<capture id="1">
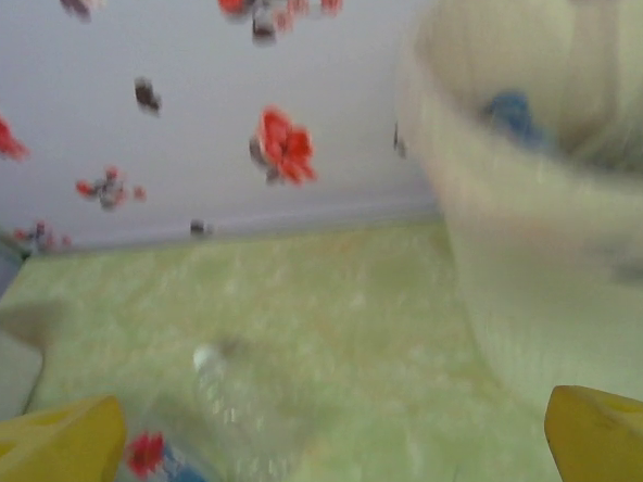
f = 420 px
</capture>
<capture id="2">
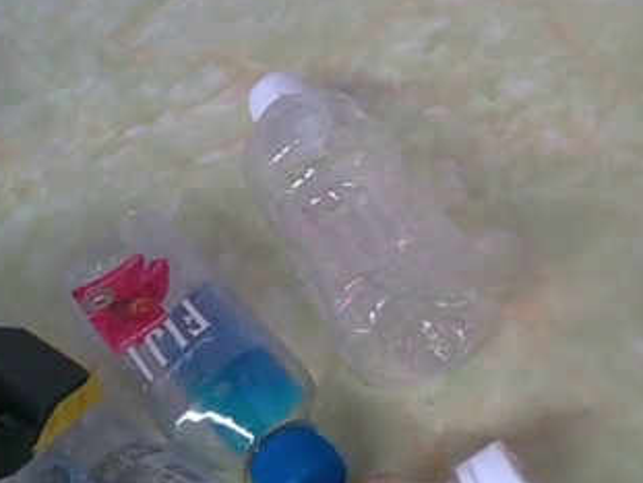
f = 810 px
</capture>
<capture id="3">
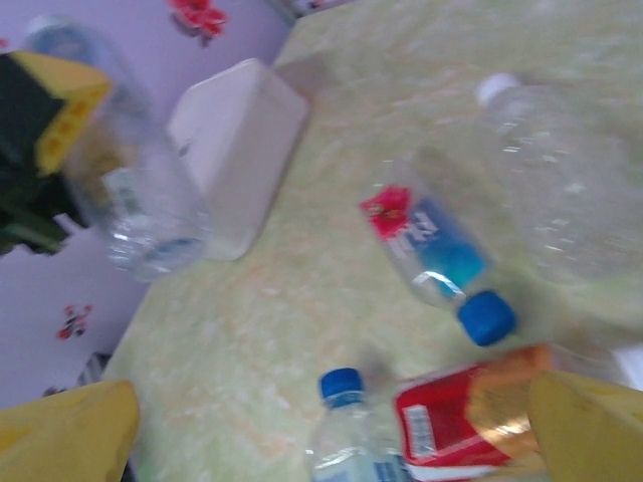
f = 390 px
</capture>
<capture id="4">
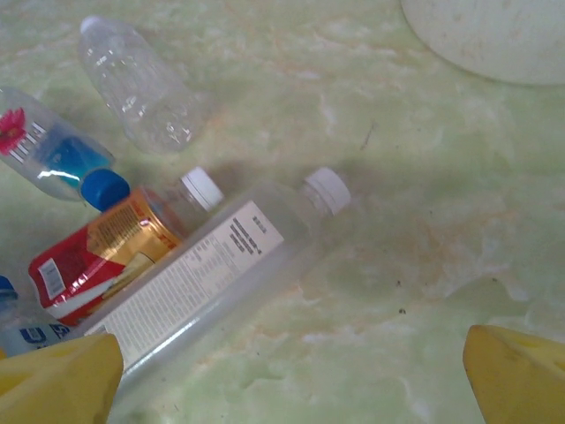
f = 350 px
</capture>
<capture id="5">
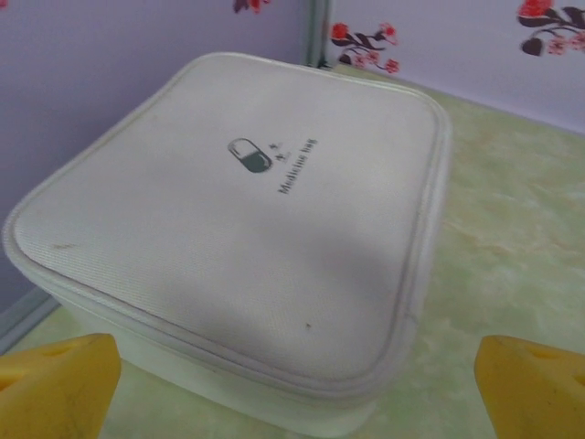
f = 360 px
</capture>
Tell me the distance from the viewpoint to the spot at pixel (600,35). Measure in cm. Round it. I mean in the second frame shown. From where the picture was taken, the spot at pixel (600,35) is about 35 cm away.
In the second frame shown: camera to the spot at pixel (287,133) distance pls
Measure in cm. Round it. As far as I can tell, the spot at pixel (287,133) is 33 cm from the camera.
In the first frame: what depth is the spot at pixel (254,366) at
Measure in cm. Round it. Measured from the camera, the spot at pixel (254,366) is 48 cm away.
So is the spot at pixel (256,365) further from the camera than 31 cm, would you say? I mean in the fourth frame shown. No
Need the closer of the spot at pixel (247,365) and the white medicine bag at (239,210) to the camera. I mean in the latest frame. Of the spot at pixel (247,365) and the white medicine bag at (239,210), the lower depth value goes to the spot at pixel (247,365).
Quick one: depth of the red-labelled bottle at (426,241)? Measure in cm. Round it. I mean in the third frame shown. The photo places the red-labelled bottle at (426,241) at a depth of 26 cm.
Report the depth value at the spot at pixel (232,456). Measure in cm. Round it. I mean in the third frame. Looking through the camera, the spot at pixel (232,456) is about 37 cm away.
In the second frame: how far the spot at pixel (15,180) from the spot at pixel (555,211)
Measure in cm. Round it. In the real scene, the spot at pixel (15,180) and the spot at pixel (555,211) are separated by 35 cm, point to point.
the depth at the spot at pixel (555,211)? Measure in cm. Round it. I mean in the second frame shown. The camera is separated from the spot at pixel (555,211) by 32 cm.
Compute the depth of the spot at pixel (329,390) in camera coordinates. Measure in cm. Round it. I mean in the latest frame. Relative to the camera, the spot at pixel (329,390) sits at a depth of 15 cm.
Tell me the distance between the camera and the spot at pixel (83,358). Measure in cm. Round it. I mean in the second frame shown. The spot at pixel (83,358) lies at roughly 42 cm from the camera.
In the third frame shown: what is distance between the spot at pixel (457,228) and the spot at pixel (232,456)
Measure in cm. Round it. Taking depth into account, the spot at pixel (457,228) and the spot at pixel (232,456) are 30 cm apart.
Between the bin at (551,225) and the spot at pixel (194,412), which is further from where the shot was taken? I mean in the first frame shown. Between the spot at pixel (194,412) and the bin at (551,225), the object deeper in the scene is the spot at pixel (194,412).
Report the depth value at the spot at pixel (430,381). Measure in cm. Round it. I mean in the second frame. The spot at pixel (430,381) sits 31 cm from the camera.
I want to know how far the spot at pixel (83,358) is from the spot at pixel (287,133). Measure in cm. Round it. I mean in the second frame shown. A string stretched from the spot at pixel (83,358) to the spot at pixel (287,133) would measure 17 cm.
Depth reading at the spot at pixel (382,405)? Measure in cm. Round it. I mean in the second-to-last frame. The distance from the camera to the spot at pixel (382,405) is 21 cm.
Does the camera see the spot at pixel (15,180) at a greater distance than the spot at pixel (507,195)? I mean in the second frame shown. Yes
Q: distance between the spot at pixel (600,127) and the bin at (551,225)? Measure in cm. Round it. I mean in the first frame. The real-world distance between the spot at pixel (600,127) and the bin at (551,225) is approximately 27 cm.
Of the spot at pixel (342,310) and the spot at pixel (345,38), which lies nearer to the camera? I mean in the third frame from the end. Between the spot at pixel (342,310) and the spot at pixel (345,38), the one more in the foreground is the spot at pixel (342,310).
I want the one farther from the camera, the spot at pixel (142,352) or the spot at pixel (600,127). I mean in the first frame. Ranking the spot at pixel (142,352) and the spot at pixel (600,127) by depth, the farther comes out as the spot at pixel (142,352).
